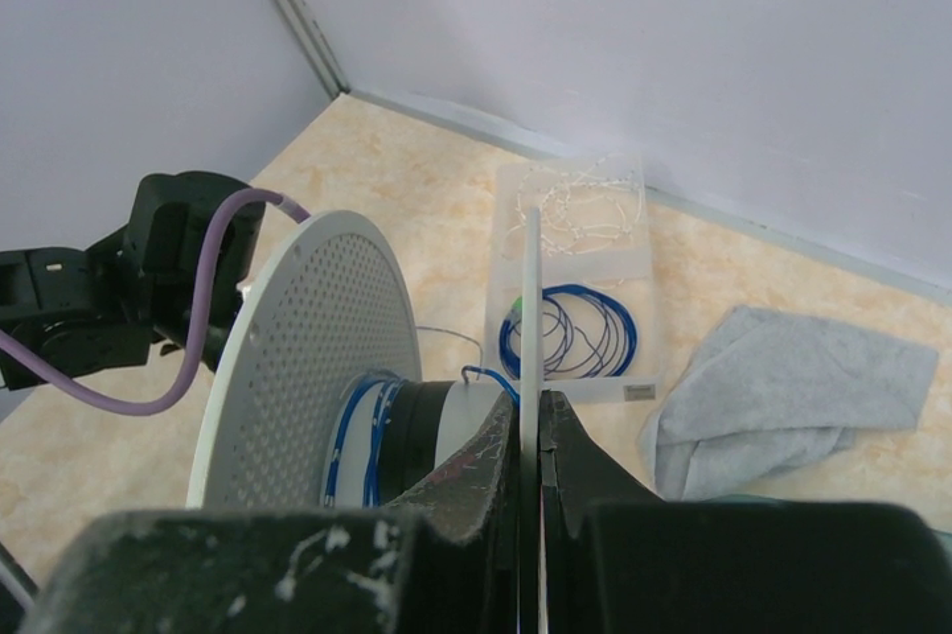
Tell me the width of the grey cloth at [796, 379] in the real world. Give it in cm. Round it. 15
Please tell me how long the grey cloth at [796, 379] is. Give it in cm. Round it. 27
